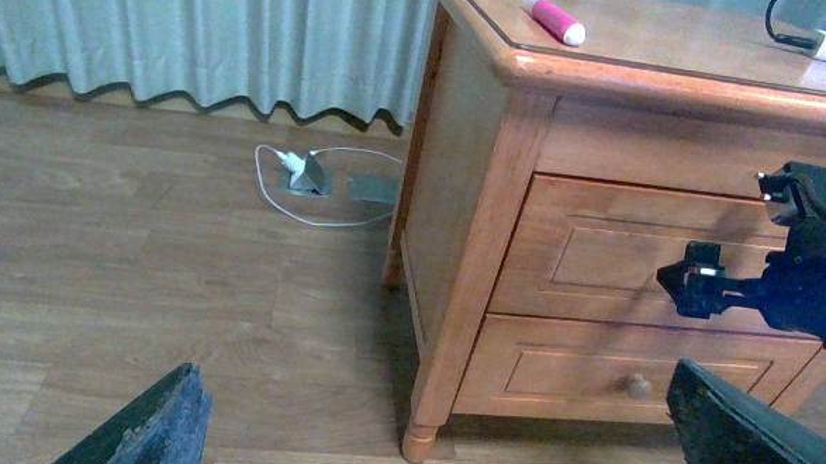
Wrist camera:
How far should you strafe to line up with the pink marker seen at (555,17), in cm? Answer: right: 12.9
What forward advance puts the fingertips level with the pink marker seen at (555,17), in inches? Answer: 15.4
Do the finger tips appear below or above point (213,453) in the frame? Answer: above
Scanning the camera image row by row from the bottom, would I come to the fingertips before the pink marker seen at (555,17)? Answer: yes
